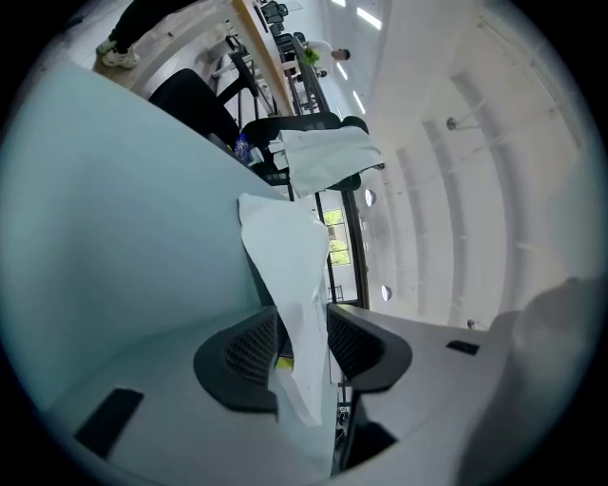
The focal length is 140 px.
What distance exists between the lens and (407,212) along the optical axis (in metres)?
4.17

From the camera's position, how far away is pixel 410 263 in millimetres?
4341

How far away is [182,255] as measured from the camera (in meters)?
0.06

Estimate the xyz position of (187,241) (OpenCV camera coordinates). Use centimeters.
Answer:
(-6.3, 0.1, 6.6)

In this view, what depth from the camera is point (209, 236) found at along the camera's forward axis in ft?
0.28

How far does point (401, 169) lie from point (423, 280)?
12.173 ft

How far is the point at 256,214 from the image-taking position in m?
0.14

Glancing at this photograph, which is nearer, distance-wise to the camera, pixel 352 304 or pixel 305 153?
pixel 305 153

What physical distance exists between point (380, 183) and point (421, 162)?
8.146 ft

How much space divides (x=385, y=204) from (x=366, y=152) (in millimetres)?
5899

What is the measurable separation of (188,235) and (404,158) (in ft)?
17.77

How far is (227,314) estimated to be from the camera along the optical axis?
0.10m

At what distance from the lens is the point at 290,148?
571mm

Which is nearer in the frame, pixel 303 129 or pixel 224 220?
pixel 224 220

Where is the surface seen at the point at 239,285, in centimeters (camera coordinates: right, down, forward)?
(-5.0, 3.6, 10.7)

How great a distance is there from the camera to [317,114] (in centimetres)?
65.7

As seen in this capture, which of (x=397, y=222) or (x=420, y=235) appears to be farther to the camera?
(x=397, y=222)

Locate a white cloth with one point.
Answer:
(284, 256)
